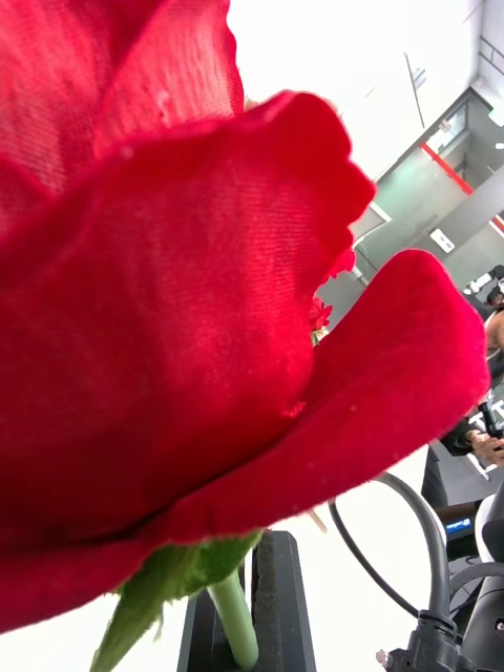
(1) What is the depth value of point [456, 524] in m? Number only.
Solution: 1.02
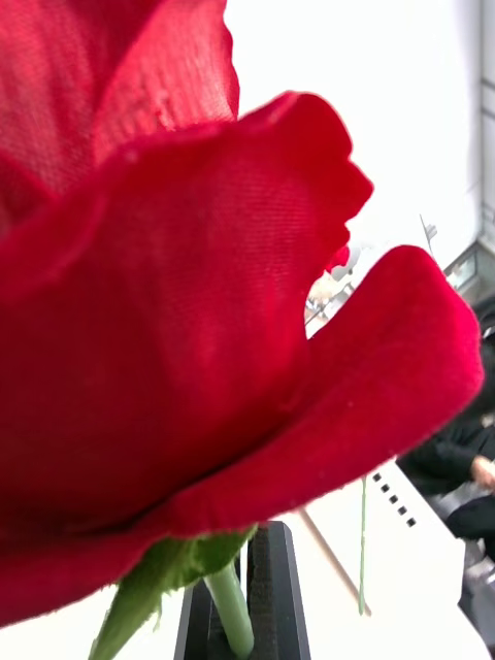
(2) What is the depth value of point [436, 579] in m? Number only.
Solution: 0.62
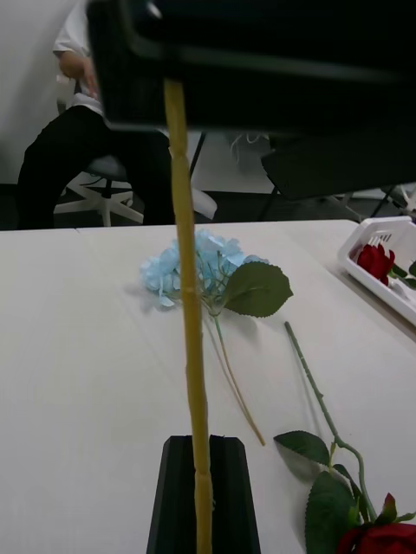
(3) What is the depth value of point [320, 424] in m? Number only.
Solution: 0.39
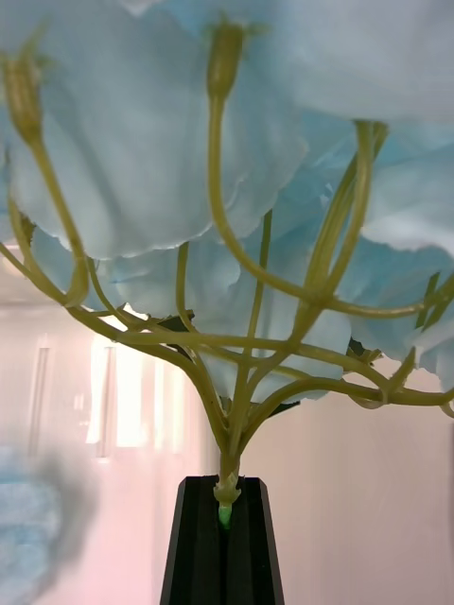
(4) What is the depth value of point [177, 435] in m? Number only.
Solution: 0.25
